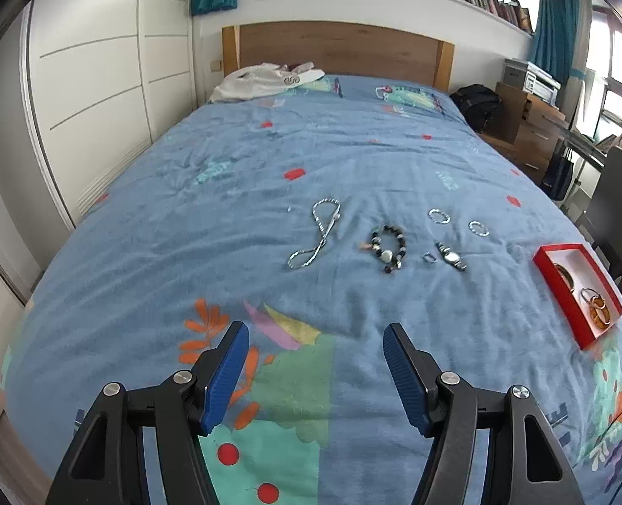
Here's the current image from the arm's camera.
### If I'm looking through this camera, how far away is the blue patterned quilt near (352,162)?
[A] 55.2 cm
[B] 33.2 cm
[A] 55.2 cm

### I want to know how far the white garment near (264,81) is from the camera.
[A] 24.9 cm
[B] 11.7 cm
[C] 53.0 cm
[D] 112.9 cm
[D] 112.9 cm

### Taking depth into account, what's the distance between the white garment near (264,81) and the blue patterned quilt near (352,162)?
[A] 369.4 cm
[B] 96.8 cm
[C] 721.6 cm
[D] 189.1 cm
[B] 96.8 cm

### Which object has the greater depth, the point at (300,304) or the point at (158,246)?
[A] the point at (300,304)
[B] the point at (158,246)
[B] the point at (158,246)

